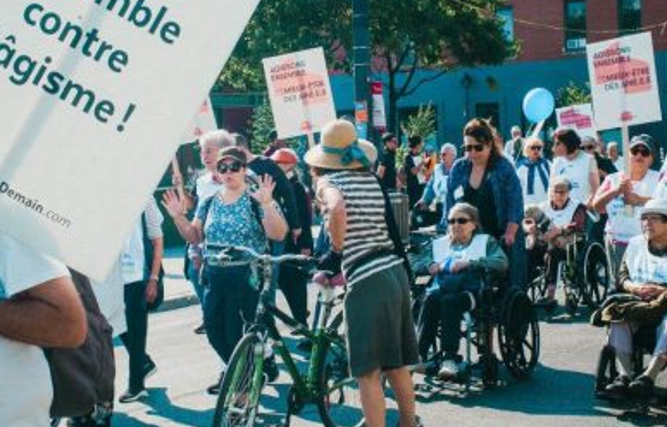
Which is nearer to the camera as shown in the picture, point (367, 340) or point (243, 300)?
point (367, 340)

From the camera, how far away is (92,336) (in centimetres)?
284

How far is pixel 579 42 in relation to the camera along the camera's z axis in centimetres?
4448

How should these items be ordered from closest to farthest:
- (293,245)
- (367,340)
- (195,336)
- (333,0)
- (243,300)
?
(367,340), (243,300), (293,245), (195,336), (333,0)

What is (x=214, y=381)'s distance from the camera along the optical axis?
27.7 ft

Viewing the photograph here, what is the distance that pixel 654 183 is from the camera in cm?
921

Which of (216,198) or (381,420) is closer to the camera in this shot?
(381,420)

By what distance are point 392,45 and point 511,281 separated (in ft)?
95.8

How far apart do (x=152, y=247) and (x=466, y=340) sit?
94.4 inches

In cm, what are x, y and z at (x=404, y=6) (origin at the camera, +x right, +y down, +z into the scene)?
(243, -715, 3575)

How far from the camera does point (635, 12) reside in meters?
43.2

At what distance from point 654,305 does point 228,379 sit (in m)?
2.91

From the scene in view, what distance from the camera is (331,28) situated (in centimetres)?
3493

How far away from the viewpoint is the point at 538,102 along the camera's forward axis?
26.6m

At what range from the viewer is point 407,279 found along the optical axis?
6.10 m

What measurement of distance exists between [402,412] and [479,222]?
8.24 ft

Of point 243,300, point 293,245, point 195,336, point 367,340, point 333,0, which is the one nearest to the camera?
point 367,340

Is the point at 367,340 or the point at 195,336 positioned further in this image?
the point at 195,336

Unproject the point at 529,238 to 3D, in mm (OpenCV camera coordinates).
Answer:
(2044, 254, 11005)

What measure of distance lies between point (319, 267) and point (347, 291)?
29.8 inches

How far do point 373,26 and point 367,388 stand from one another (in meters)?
31.4

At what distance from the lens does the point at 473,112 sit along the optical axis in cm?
4647

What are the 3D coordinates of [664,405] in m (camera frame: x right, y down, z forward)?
(2.18, 1.26, 7.08)
